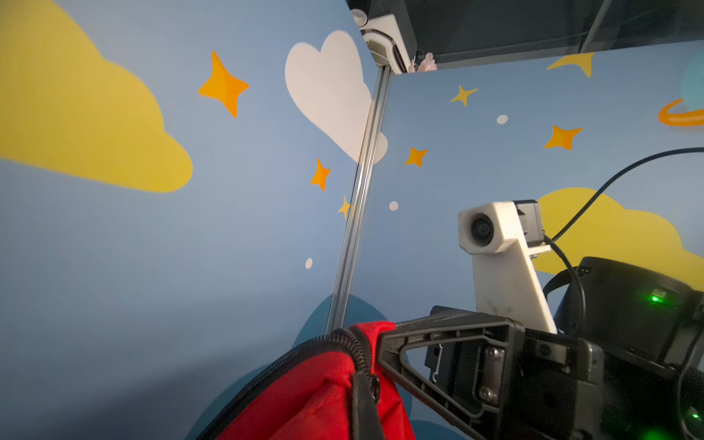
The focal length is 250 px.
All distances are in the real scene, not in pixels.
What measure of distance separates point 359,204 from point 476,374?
0.59 m

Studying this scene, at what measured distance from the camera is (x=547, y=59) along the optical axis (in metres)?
0.52

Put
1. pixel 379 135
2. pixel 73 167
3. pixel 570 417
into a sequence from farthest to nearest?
pixel 379 135, pixel 73 167, pixel 570 417

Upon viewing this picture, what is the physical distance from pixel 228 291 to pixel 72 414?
198mm

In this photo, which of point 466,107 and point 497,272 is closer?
point 497,272

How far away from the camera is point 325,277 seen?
2.140 ft

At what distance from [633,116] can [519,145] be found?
176 mm

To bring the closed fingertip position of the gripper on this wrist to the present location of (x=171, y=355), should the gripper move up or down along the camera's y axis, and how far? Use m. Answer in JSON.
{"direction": "down", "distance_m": 0.093}

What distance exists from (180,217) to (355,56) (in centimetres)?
50.6

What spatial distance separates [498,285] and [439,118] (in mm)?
576

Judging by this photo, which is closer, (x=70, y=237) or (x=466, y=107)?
(x=70, y=237)

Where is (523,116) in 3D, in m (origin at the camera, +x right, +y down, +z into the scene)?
(0.390, -0.261, 0.540)

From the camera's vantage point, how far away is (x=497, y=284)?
0.547ft

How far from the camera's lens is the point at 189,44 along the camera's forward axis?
0.29 metres

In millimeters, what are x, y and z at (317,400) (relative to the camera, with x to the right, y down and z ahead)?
(-9, 49, 82)

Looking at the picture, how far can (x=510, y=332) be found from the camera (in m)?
0.13

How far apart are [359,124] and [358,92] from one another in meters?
0.07

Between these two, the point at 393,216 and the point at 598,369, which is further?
the point at 393,216

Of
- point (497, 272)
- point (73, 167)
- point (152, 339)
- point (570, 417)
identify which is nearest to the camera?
point (570, 417)

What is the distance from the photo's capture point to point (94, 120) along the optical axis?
0.764ft

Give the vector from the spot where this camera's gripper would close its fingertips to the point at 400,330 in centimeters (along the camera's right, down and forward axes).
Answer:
(2.9, -0.8, 3.4)

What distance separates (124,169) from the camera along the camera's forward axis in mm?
259

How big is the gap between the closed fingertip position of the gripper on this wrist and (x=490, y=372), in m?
0.09

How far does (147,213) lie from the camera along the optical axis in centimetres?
28.5

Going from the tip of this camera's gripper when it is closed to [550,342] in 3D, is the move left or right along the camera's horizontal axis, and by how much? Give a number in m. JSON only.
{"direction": "right", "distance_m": 0.106}

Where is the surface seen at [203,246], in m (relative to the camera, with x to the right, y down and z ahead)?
(-0.204, 0.004, 0.350)

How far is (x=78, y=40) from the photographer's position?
0.707ft
